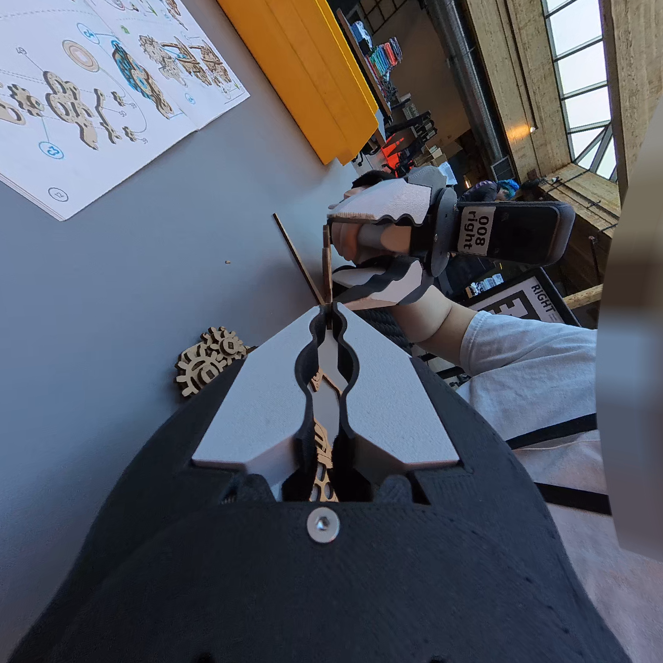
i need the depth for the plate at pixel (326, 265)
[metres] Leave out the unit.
0.142
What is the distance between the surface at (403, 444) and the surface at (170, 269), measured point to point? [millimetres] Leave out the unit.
151
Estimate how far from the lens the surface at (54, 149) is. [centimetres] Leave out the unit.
12.8
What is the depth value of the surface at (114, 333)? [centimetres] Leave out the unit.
12.0
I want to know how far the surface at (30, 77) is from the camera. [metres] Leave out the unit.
0.130
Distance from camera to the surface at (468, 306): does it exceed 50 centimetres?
yes
